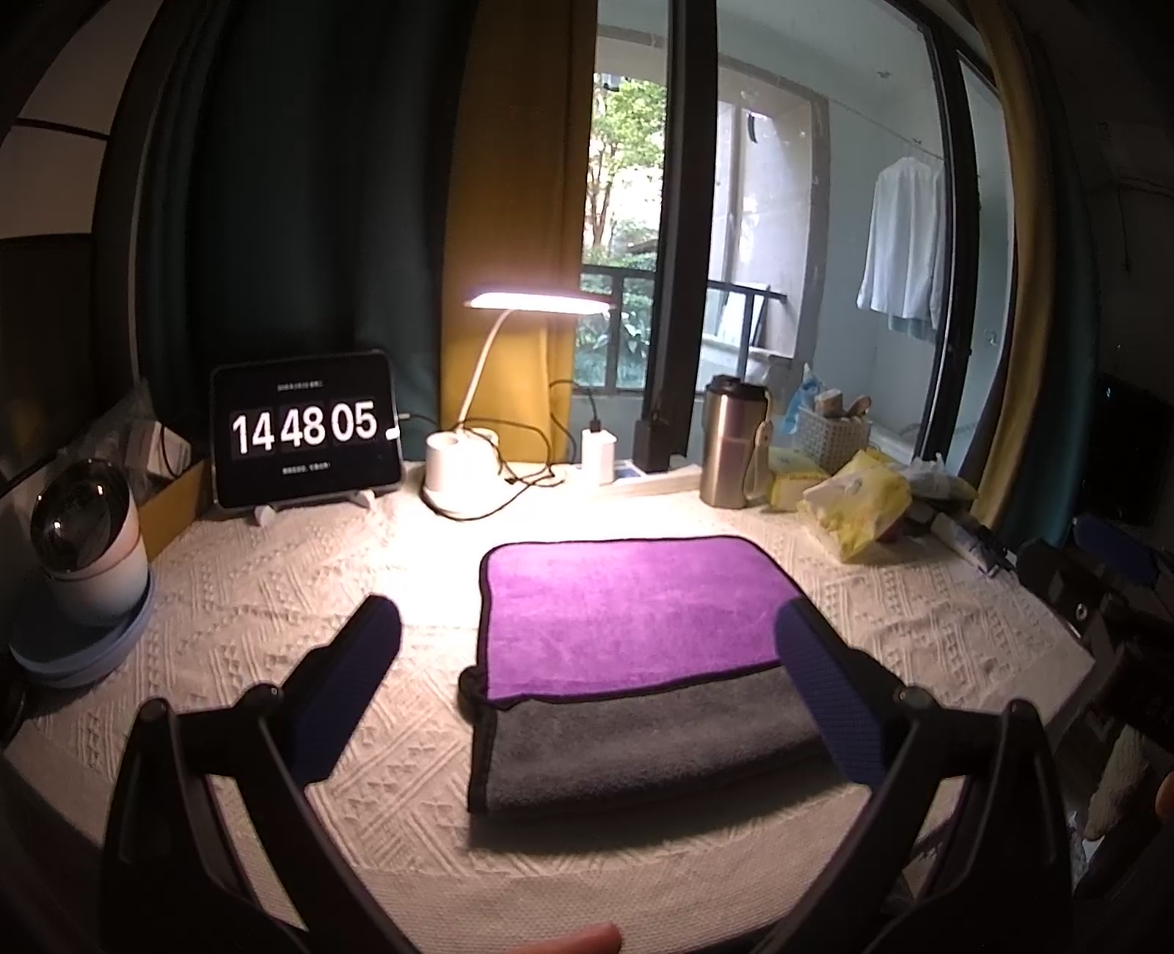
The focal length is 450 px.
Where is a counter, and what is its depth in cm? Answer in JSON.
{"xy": [294, 588], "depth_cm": 34.3}
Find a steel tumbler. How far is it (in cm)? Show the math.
Position in the image: (731, 441)
Endpoints: (703, 441), (769, 443)
Size in the image = sqrt((769 - 703)**2 + (443 - 441)**2) = 66 px
True size ~ 8.5 cm
Depth = focal length * true size / size in the image = 450 * 8.5 / 66 = 58.0 cm
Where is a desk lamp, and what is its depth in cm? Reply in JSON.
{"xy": [470, 441], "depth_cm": 54.8}
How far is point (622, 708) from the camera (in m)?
0.266
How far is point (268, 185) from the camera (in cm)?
37.9
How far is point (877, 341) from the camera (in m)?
2.187
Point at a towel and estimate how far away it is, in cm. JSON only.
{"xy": [632, 661], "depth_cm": 31.7}
